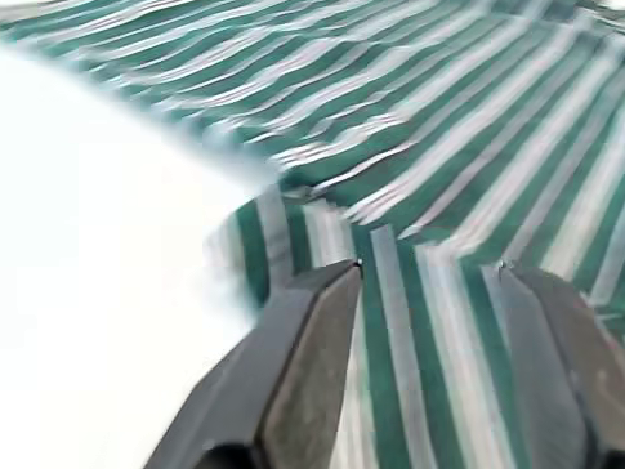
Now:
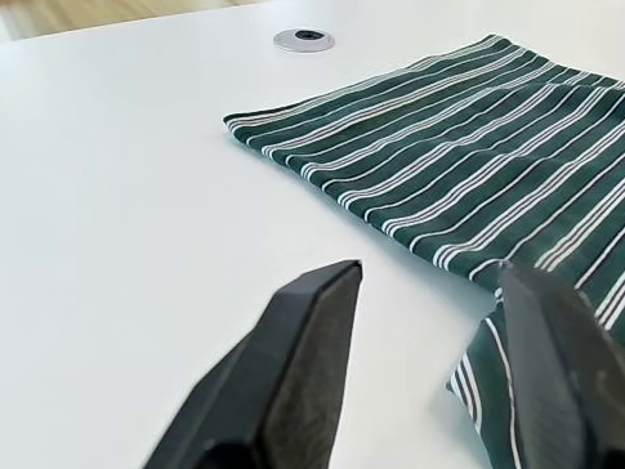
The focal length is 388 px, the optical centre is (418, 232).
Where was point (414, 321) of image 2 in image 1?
[192, 208]
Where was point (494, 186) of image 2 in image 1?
[315, 69]
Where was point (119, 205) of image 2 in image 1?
out of view
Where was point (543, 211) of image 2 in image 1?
[368, 93]
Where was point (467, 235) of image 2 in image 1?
[271, 115]
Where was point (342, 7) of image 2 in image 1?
out of view
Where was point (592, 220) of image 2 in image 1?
[422, 100]
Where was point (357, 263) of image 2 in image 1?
on the gripper
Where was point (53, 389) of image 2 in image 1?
out of view
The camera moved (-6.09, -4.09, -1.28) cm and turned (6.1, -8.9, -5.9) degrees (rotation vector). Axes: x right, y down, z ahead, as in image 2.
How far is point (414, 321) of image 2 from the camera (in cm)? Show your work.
Same point in image 1: (192, 208)
Lens distortion: small
Corrected for the turn = (192, 208) rotated by (-6.1, 8.9, 5.9) degrees = (268, 231)
Disparity in x = 268 − 414 = -146 px
Pixels from centre = 268 − 418 = -150 px
Depth = (focal length × move right − pixels from centre × move ahead) / disparity = (388 × (-6.09) − (-150) × (-1.28)) / (-146) = (-2362.92 − 192) / (-146) = -2554.92 / (-146) = 17.5 cm
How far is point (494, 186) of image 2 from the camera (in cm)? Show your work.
Same point in image 1: (315, 69)
Lens distortion: small
Corrected for the turn = (315, 69) rotated by (-6.1, 8.9, 5.9) degrees = (394, 113)
Disparity in x = 394 − 494 = -100 px
Pixels from centre = 394 − 418 = -24 px
Depth = (focal length × move right − pixels from centre × move ahead) / disparity = (388 × (-6.09) − (-24) × (-1.28)) / (-100) = (-2362.92 − 30.72) / (-100) = -2393.64 / (-100) = 23.9 cm
